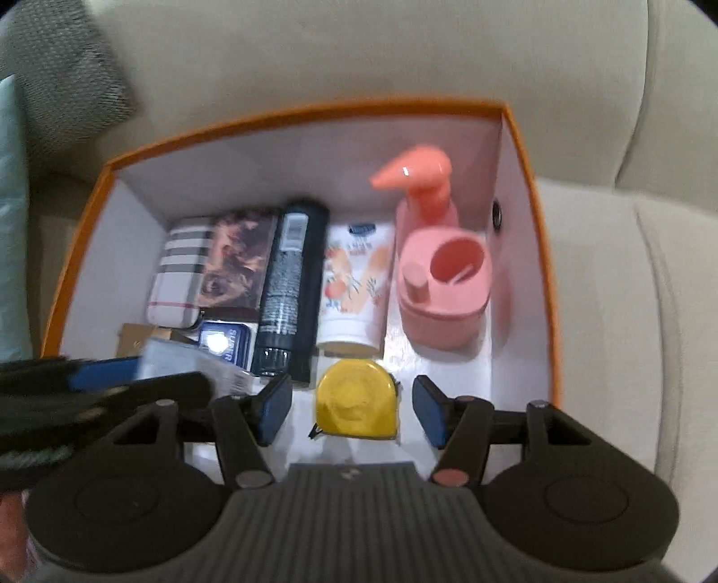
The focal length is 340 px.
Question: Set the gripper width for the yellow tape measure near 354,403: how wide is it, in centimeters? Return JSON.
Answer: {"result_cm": 5.3}

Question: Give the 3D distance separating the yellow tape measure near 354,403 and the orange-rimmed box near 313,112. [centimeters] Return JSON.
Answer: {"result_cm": 18.1}

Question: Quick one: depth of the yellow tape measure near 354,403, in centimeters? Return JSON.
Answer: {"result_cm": 20.2}

